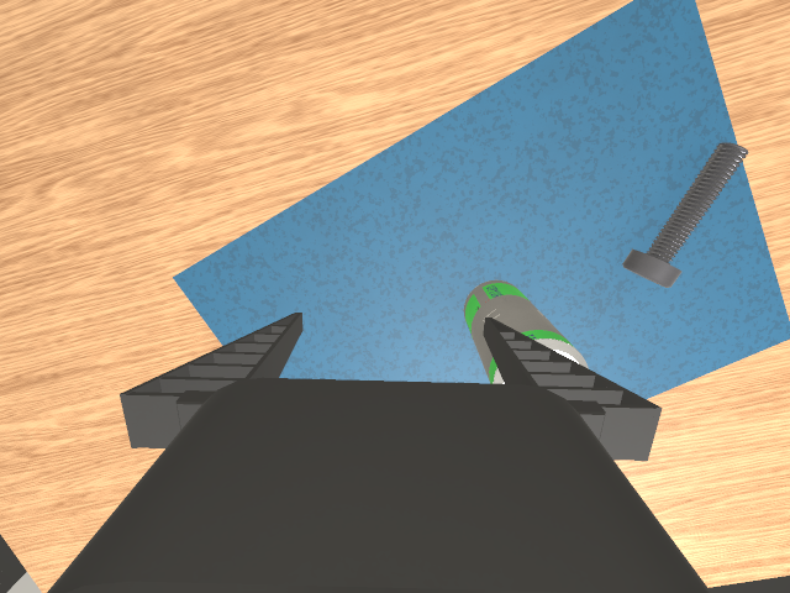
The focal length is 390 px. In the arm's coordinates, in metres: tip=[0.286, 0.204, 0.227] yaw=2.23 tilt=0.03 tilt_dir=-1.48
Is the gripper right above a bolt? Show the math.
Bolt: at (686, 216)
Going straight down, the gripper lands at: (400, 254)
Error right in the picture ≈ 0.213 m
Error up in the picture ≈ 0.040 m
Picture right, in the arm's axes = (cos(yaw), sin(yaw)) = (cos(2.23), sin(2.23)) = (-0.612, 0.790)
Picture up, in the arm's axes = (-sin(yaw), cos(yaw)) = (-0.790, -0.612)
Move = error right * picture right + error up * picture up = 0.213 * (-0.612, 0.790) + 0.040 * (-0.790, -0.612) = (-0.162, 0.144) m
Goal = tip + move = (0.286, 0.204) + (-0.162, 0.144) = (0.124, 0.348) m
Length of the move = sqrt((-0.162)^2 + 0.144^2) = 0.217 m
Lined up (within 0.02 m)? 0.217 >= 0.02, so no
